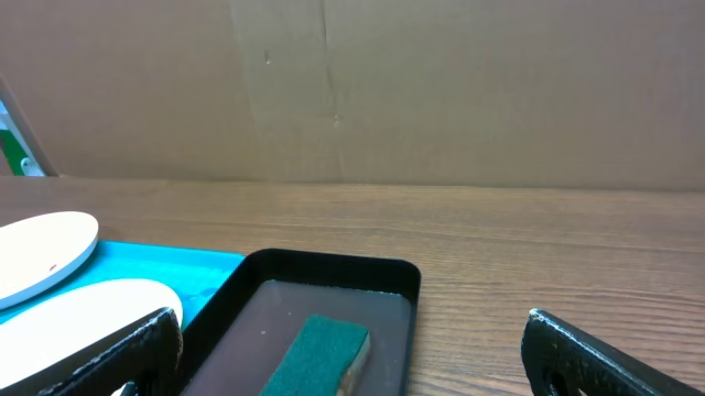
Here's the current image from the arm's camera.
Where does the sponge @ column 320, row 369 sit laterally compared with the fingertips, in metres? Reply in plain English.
The horizontal offset in the image from the tool tip to the sponge @ column 320, row 369 is 0.023 metres left.

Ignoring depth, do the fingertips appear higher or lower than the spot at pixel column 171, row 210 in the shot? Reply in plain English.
In the shot, the fingertips appear lower than the spot at pixel column 171, row 210.

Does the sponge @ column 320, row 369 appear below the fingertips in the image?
Yes.

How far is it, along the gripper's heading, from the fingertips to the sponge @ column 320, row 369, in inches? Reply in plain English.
Counting only the direction the gripper points, the sponge @ column 320, row 369 is ahead of the jaw tips by 4.6 inches.

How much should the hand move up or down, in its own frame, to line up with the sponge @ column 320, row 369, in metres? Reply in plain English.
In the gripper's frame, the vertical correction needed to align with the sponge @ column 320, row 369 is 0.157 metres down.

